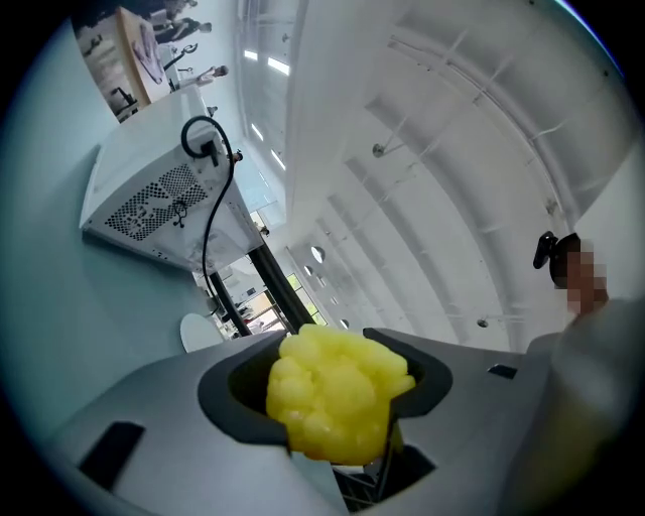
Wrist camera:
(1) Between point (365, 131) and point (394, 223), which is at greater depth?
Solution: Point (394, 223).
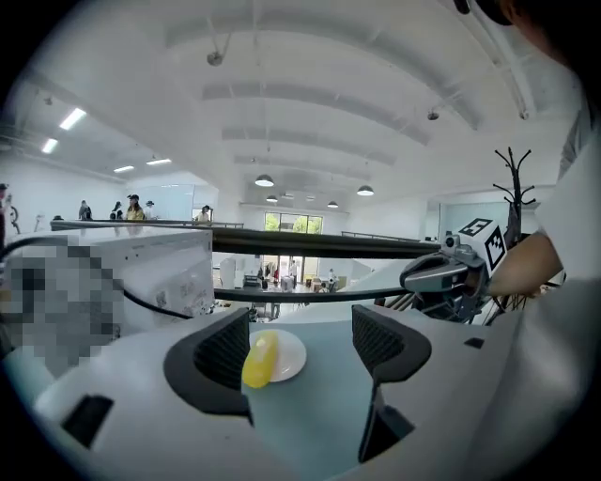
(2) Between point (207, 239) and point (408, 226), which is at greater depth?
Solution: Point (408, 226).
